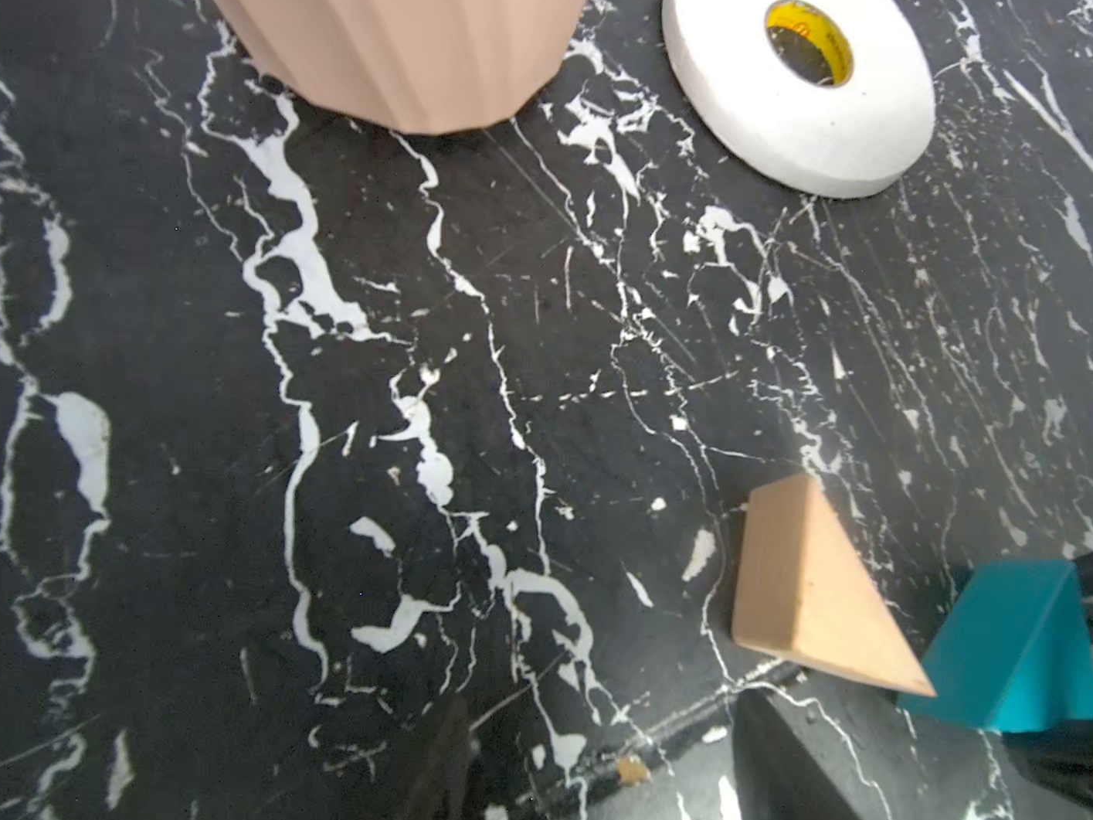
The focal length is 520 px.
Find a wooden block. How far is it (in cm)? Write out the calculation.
Position in the image: (812, 614)
Opposite edges: (746, 647), (870, 578)
Size in pixels = sqrt((870 - 746)**2 + (647 - 578)**2) = 142 px
Physical size ~ 3.4 cm
Depth = focal length * physical size / size in pixels = 520 * 3.4 / 142 = 12.5 cm
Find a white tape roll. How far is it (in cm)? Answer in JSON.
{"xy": [761, 32], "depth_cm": 19.8}
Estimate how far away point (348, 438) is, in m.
0.130
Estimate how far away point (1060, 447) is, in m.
0.200
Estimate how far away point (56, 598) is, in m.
0.106
